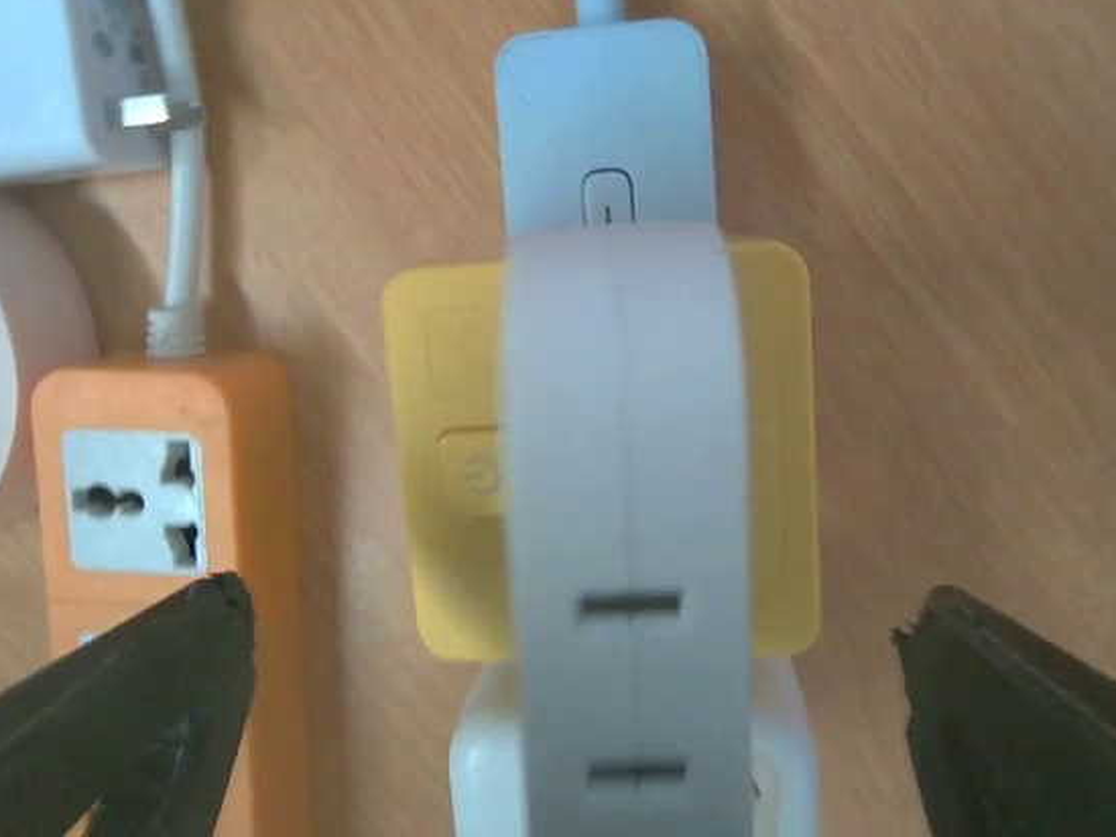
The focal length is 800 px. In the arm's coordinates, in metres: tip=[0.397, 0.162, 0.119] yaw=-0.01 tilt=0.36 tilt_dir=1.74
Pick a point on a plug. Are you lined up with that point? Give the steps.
Plug: at (39, 35)
Spot straight below the gripper: (578, 626)
Error right in the image ≈ -0.120 m
Error up in the image ≈ 0.092 m
Image right, in the arm's axes = (cos(yaw), sin(yaw)) = (cos(-0.01), sin(-0.01)) = (1.000, -0.010)
Image up, in the arm's axes = (-sin(yaw), cos(yaw)) = (0.010, 1.000)
Move = error right × image right + error up × image up = -0.120 × (1.000, -0.010) + 0.092 × (0.010, 1.000) = (-0.119, 0.093) m
Target = tip + move = (0.397, 0.162) + (-0.119, 0.093) = (0.278, 0.255) m
Length of the move = √((-0.119)² + 0.093²) = 0.151 m
Lined up (within 0.02 m)? 0.151 ≥ 0.02, so no
